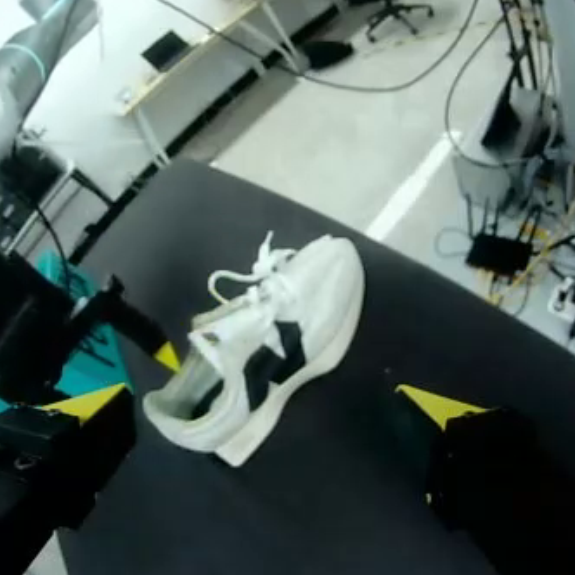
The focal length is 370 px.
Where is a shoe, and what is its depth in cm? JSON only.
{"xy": [272, 338], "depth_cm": 34.5}
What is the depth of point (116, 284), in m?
0.273
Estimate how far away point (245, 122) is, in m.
2.908
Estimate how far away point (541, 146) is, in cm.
85.6
